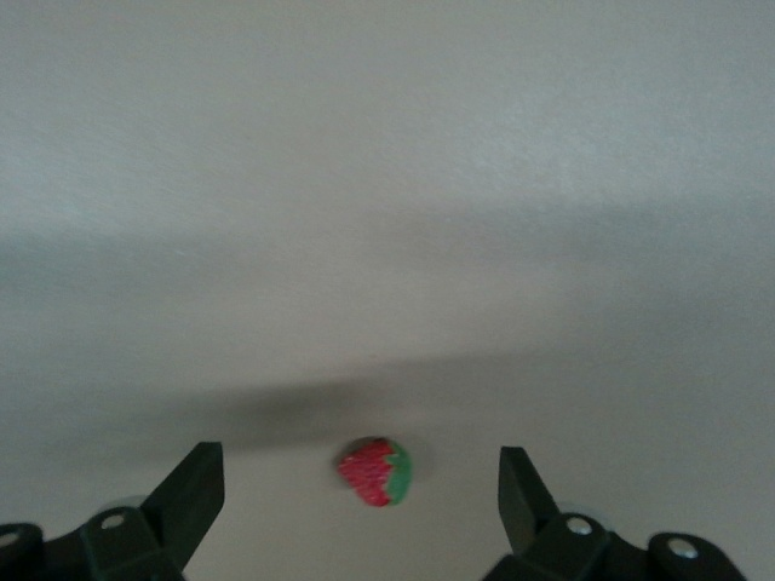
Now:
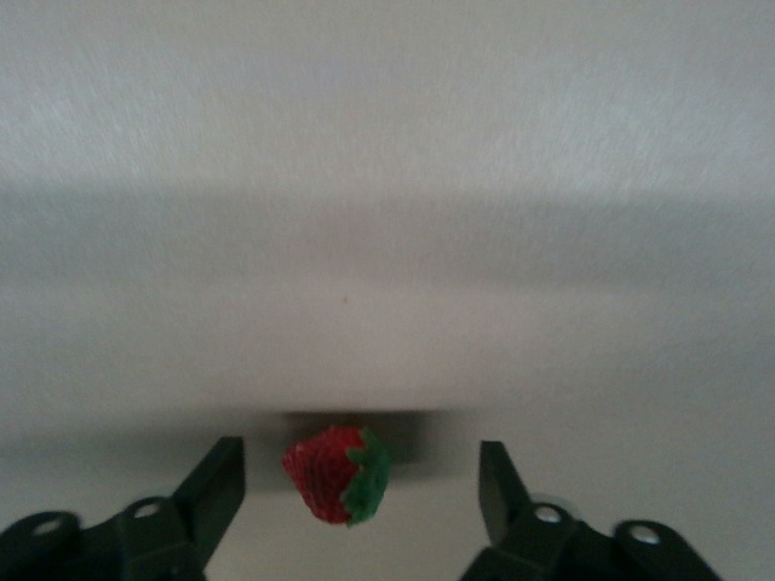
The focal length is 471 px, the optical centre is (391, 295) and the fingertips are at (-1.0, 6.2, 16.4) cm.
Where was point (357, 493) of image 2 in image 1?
[389, 487]
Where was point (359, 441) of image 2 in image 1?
[386, 453]
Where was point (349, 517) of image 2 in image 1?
[386, 501]
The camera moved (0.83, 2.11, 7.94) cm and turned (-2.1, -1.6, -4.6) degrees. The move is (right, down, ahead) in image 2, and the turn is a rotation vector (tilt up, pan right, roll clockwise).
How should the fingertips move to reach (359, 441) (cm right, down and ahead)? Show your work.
Match in image 1: (386, 453)
Lens distortion: small
Corrected for the turn = (386, 453) rotated by (2.1, 1.6, 4.6) degrees = (387, 434)
Parallax in x = 387 - 359 = 28 px
Pixels from centre = 387 - 391 = -4 px
Depth = (focal length * move right - pixels from centre * move ahead) / parallax = (471 * 0.83 - (-4) * 7.94) / 28 = (390.93 - (-31.76)) / 28 = 422.69 / 28 = 15.1 cm
Right of the camera = (x - centre x) * depth / focal length = (359 - 391) * 15.1 / 471 = -1.0 cm
Down from the camera = (y - centre y) * depth / focal length = (441 - 295) * 15.1 / 471 = 4.7 cm
From the fingertips = (right, down, depth) - fingertips = (-1.0, 4.7, 15.1) - (-1.0, 6.2, 16.4) = (0.0, -1.5, -1.3) cm
Is that point where the fingertips would close? maybe
